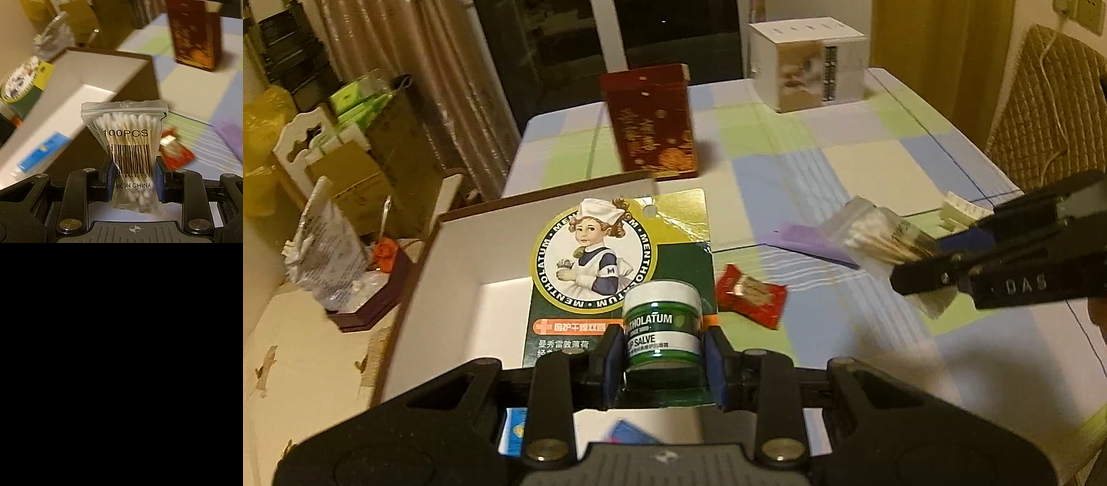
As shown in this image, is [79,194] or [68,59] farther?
[68,59]

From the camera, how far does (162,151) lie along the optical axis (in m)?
0.34

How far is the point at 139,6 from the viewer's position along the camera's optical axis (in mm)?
1607

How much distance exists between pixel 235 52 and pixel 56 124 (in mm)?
481

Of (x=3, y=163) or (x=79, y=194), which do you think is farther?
(x=3, y=163)

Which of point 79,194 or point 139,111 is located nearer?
point 79,194

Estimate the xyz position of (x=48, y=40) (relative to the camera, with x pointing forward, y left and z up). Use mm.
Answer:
(1160, 431, 463)

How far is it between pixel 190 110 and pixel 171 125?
5.0 cm

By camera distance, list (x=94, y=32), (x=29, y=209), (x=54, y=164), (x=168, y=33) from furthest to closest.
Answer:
1. (x=94, y=32)
2. (x=168, y=33)
3. (x=54, y=164)
4. (x=29, y=209)

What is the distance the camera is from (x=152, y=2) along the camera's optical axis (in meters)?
1.54

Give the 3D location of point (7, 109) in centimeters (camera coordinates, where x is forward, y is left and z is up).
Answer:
(20.5, 11.8, 1.1)

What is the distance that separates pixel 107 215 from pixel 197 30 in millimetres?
390

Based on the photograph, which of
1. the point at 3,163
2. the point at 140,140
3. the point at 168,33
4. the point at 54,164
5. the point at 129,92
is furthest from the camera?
the point at 168,33

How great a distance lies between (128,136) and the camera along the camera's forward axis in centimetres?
14.6

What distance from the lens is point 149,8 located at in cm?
156.5

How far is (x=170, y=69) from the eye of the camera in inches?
20.30

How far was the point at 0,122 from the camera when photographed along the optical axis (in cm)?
19.5

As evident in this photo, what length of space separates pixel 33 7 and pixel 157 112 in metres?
1.63

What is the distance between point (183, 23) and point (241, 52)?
0.19 m

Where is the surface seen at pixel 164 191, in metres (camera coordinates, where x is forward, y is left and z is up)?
(0.096, -0.020, -0.033)

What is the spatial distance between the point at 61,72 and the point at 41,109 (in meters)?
0.10

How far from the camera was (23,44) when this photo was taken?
1.59 meters

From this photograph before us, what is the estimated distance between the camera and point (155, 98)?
1.354ft
